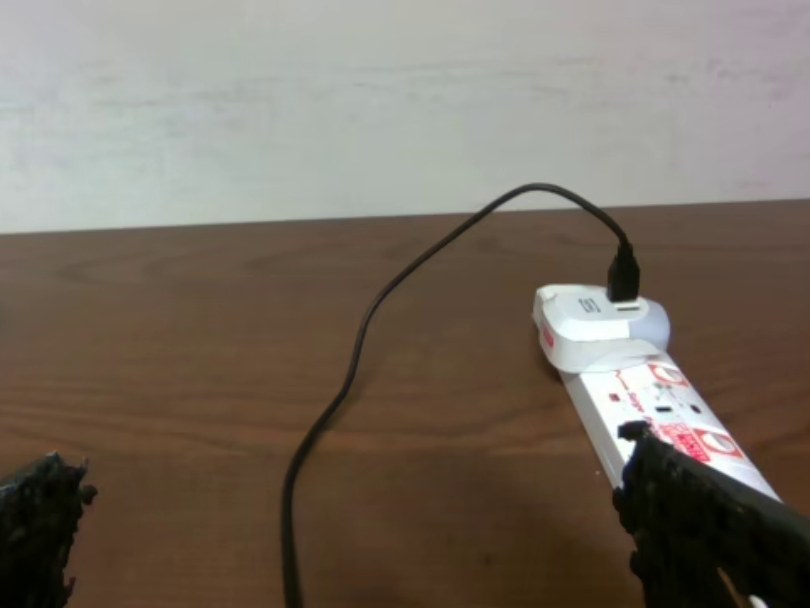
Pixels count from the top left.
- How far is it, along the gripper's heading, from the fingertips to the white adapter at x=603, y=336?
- Along the gripper's pointing direction, the white adapter at x=603, y=336 lies ahead of the fingertips by 21.2 cm.
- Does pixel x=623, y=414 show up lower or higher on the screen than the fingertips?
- Pixel x=623, y=414 is higher in the image.
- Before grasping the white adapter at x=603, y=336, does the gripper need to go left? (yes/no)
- No.
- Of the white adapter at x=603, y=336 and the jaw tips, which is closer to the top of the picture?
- The white adapter at x=603, y=336 is nearer the top of the picture than the jaw tips.
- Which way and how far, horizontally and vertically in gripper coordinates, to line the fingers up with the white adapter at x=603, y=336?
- The alignment correction needed for the white adapter at x=603, y=336 in the tool frame is 15.6 cm right and 8.1 cm down.
